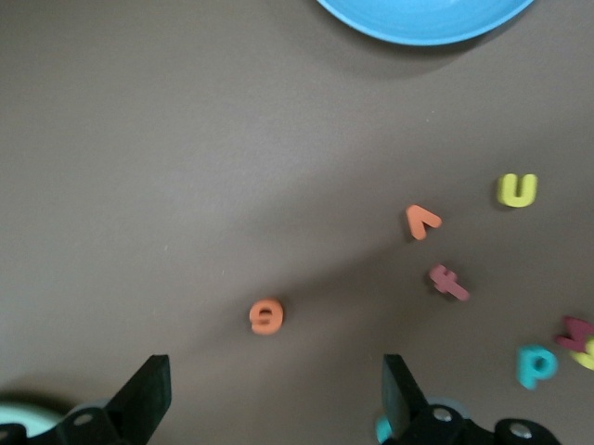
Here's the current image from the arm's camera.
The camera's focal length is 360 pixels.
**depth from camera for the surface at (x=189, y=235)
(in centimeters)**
~27.4 cm.

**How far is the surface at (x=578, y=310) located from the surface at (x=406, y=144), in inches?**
~7.3 in.

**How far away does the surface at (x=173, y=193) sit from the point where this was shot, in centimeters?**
~27.0 cm.

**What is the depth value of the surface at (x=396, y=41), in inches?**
~9.2 in.

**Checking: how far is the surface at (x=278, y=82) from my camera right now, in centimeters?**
~25.8 cm.

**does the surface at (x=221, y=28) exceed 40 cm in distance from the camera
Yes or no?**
No.

